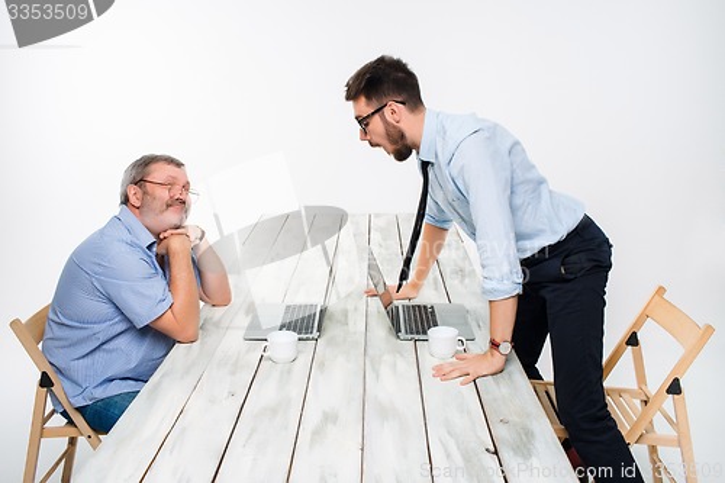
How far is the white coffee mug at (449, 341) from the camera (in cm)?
173.9
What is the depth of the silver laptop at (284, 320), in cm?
200.8
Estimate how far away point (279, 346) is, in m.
1.731
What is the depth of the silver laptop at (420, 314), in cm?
198.9
